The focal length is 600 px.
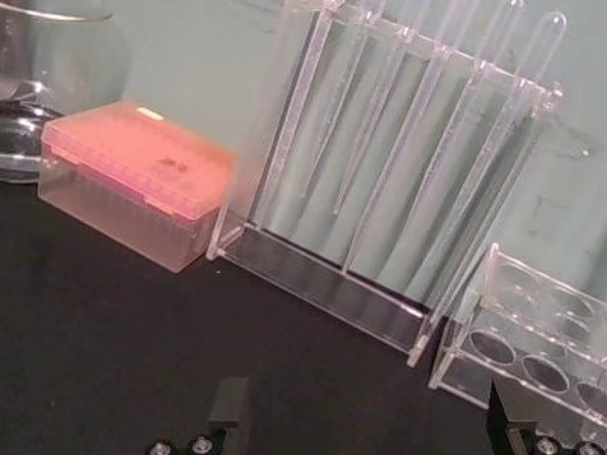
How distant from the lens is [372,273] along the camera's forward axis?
0.440m

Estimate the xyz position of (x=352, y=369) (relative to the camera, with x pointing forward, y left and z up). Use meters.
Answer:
(0.355, -0.030, -0.084)

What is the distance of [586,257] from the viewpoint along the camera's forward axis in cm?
38.0

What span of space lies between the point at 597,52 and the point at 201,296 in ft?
0.900

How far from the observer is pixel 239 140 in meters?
0.442

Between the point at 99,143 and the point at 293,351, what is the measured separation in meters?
0.178

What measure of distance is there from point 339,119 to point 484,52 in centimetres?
10.6

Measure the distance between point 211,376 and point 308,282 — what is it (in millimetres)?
116

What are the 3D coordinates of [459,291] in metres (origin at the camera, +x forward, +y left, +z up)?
(0.403, -0.106, -0.044)

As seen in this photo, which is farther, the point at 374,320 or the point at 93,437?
the point at 374,320

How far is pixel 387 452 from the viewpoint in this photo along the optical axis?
30.9cm

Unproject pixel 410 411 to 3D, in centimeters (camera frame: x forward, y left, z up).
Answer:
(33.9, -6.1, -10.4)

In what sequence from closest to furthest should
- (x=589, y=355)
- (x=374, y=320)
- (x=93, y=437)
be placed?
(x=93, y=437) → (x=589, y=355) → (x=374, y=320)

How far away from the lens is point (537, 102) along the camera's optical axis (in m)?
0.320

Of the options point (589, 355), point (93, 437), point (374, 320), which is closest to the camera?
point (93, 437)

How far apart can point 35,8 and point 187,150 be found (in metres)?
0.143

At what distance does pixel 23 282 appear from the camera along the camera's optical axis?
1.088 feet

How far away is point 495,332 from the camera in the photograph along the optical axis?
0.366 metres

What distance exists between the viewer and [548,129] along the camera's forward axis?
359mm

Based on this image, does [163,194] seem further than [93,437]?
Yes

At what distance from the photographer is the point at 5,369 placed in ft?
0.928

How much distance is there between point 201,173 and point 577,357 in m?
0.256

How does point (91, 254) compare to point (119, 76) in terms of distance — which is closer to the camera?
point (91, 254)
